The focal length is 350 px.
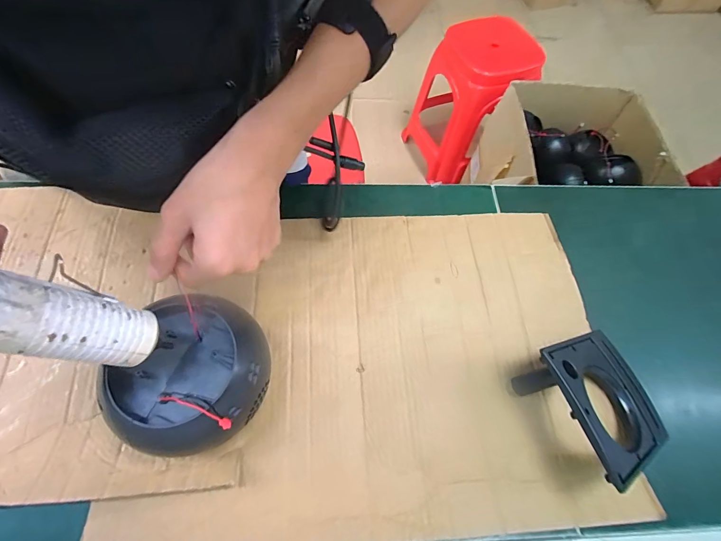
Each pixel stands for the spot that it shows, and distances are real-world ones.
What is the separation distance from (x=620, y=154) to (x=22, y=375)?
1340mm

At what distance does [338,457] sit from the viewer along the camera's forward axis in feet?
1.095

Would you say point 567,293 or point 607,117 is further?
point 607,117

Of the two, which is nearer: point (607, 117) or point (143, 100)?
point (143, 100)

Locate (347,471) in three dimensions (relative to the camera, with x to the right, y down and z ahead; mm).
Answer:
(-12, 186, 329)

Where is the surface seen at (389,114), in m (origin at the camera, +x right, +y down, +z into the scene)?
(0.128, -0.685, 1.555)

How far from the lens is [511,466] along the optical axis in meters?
0.340

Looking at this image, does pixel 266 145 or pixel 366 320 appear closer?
pixel 266 145

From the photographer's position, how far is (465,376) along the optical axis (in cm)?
37.7

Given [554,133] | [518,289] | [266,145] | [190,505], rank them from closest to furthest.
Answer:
[266,145], [190,505], [518,289], [554,133]

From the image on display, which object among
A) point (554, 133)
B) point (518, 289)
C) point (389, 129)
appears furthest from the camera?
point (389, 129)

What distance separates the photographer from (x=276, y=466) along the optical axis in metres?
0.326

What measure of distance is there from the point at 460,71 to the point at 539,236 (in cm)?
86.3

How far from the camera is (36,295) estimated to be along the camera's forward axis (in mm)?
187

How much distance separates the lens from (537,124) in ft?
3.382

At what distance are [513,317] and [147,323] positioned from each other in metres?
0.358

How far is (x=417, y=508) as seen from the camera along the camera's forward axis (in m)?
0.317

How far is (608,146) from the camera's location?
1.056 meters

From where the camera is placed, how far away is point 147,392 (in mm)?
279

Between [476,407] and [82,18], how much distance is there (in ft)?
1.487

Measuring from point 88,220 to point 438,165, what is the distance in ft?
3.796

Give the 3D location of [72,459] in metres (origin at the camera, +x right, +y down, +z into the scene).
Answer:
(-0.254, 0.166, 0.312)

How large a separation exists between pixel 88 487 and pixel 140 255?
22.7cm
